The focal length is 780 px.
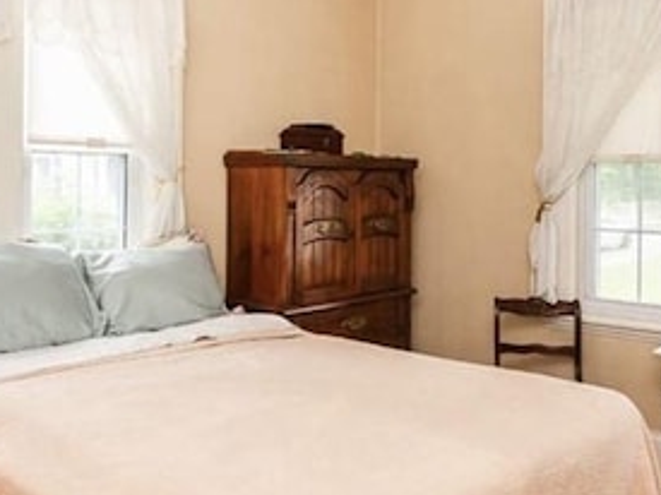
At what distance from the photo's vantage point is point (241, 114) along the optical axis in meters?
3.85

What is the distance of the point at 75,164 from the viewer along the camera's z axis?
3.32 meters

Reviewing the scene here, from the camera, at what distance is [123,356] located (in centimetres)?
265

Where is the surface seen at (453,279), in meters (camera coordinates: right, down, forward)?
(0.67, 0.17, 4.27)

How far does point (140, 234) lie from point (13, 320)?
903 mm

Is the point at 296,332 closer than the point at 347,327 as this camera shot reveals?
Yes

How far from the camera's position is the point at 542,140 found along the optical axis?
384cm

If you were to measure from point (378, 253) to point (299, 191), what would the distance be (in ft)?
2.18

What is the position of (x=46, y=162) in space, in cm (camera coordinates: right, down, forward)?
(-116, -36, 323)

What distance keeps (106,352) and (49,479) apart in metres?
0.96

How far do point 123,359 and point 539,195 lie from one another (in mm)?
2202

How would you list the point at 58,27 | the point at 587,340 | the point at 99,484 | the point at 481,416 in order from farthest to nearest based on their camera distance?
the point at 587,340, the point at 58,27, the point at 481,416, the point at 99,484

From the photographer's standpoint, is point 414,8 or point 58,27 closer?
point 58,27

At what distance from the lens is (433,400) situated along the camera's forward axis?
225 cm

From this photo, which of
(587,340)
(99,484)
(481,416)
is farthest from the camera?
(587,340)

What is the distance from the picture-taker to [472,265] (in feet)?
13.7

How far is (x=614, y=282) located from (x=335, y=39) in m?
1.96

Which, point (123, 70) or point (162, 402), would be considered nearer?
point (162, 402)

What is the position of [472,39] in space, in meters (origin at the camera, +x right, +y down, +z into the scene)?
(0.75, -1.11, 4.08)

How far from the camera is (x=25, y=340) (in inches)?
106

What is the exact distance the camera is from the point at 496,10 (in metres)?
3.98

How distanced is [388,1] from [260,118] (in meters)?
1.18

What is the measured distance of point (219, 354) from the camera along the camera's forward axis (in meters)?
2.78
